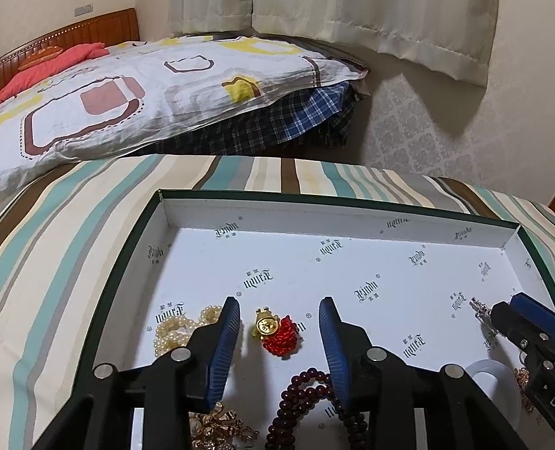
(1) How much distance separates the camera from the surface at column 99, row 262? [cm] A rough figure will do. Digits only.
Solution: 17
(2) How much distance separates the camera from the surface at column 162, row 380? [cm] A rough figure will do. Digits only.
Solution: 6
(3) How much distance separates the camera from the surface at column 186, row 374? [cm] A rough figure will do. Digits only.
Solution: 7
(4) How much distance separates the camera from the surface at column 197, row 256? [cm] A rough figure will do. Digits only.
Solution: 18
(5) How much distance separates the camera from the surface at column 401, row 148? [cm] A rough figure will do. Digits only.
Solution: 80
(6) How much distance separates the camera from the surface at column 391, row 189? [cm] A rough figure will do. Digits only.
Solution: 28
